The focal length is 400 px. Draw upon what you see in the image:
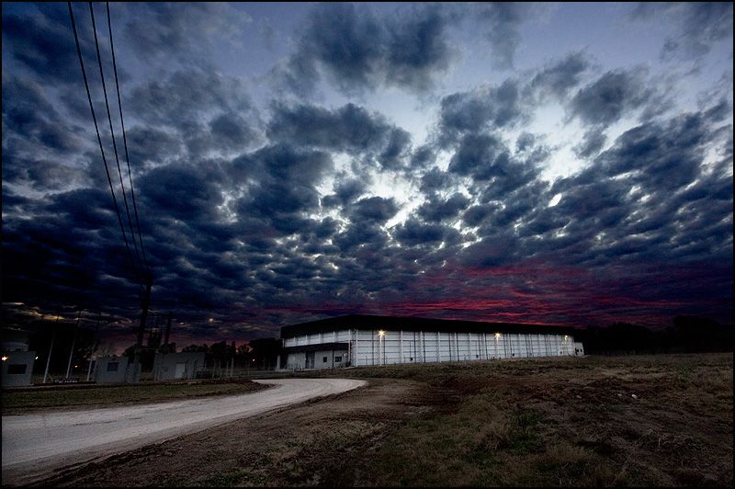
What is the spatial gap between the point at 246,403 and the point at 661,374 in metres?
35.9

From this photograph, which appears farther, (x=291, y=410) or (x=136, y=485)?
(x=291, y=410)

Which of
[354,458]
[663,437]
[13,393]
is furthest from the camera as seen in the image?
[13,393]

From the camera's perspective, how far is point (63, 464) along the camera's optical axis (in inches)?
484

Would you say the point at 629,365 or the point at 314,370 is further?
the point at 314,370

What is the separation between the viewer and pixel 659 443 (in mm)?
14867

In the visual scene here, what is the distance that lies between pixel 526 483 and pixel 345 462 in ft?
17.3

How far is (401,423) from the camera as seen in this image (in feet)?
57.9

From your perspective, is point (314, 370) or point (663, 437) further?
point (314, 370)

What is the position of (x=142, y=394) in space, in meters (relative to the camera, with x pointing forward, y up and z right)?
(32.56, -12.34, -18.46)

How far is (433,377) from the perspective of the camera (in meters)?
42.7

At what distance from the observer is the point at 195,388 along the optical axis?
3900 centimetres

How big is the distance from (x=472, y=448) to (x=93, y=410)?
22116 mm

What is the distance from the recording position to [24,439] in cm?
1533

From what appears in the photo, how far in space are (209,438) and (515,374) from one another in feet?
110

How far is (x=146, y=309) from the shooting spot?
5181 cm

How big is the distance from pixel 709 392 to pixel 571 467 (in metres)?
19.5

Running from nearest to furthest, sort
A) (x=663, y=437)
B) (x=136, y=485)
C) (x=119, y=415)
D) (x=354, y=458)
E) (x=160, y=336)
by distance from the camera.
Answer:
1. (x=136, y=485)
2. (x=354, y=458)
3. (x=663, y=437)
4. (x=119, y=415)
5. (x=160, y=336)

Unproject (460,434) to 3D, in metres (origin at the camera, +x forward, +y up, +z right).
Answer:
(14.95, -7.15, 3.52)

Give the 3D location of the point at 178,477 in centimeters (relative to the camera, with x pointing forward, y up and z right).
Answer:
(1102, -648, -525)

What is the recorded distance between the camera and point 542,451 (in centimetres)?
1330

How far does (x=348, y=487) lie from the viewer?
34.4ft

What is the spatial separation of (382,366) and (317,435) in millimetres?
61592
